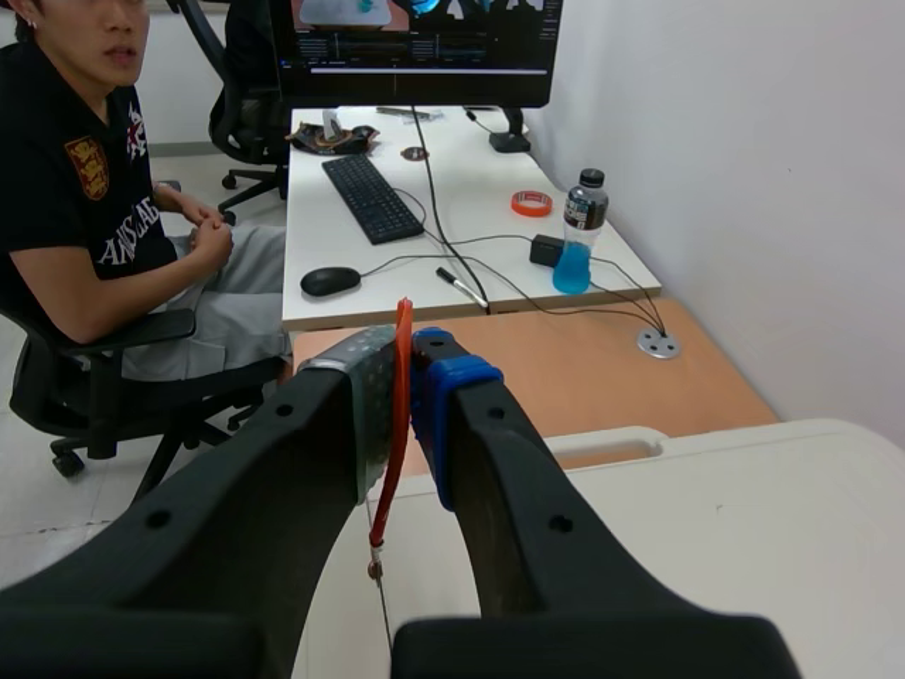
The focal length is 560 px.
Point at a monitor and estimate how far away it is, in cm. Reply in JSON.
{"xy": [347, 53], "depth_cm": 115.3}
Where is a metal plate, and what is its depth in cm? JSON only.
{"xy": [655, 345], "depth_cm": 91.8}
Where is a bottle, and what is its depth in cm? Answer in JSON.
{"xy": [588, 201], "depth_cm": 89.7}
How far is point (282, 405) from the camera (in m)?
0.09
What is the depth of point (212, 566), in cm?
6.6
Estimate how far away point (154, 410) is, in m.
1.10
